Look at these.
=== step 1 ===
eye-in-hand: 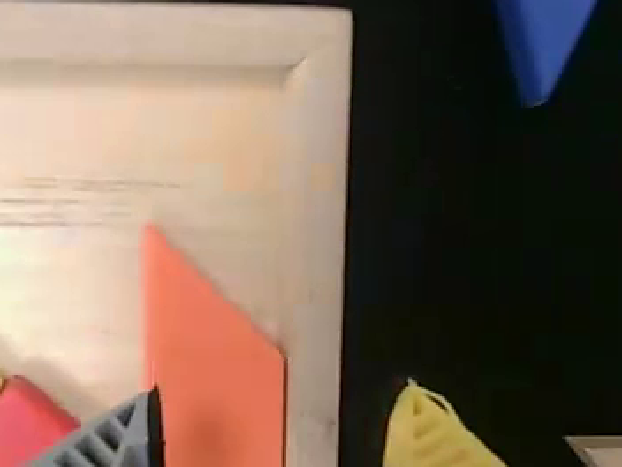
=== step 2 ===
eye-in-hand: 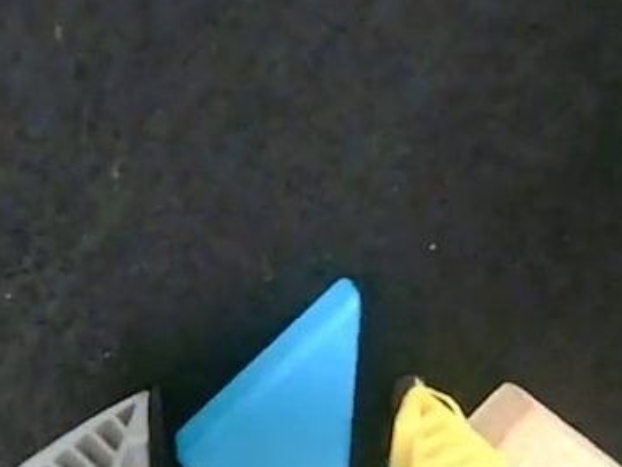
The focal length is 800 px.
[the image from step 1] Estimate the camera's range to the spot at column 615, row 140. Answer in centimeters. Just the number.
16
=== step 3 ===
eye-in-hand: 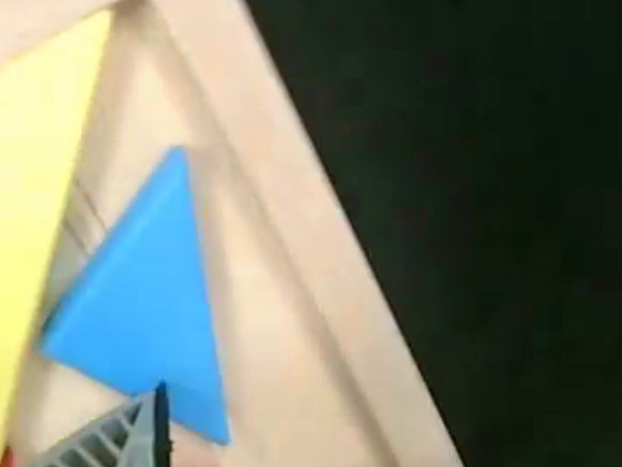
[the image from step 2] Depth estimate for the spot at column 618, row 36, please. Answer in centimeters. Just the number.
11
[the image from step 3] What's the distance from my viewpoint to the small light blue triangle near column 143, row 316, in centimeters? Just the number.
12
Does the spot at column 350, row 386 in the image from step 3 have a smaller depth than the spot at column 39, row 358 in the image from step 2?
No
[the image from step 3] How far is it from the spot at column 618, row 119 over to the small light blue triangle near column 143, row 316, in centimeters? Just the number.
8
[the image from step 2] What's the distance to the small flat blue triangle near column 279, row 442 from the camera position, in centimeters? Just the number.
11
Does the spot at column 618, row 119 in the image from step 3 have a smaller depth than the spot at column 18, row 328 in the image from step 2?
No
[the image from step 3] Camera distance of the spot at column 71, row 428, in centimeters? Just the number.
13
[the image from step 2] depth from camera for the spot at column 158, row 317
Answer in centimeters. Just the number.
10
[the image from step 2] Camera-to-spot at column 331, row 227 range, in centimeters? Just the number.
11
